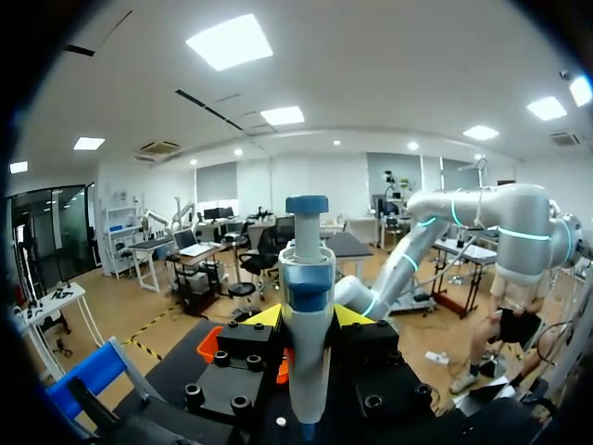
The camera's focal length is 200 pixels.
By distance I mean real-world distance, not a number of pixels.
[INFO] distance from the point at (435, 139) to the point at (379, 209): 2.3 metres
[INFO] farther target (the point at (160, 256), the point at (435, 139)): the point at (160, 256)
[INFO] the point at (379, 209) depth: 4.8 metres
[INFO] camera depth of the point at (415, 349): 1.3 metres
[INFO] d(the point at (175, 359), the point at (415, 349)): 1.8 metres
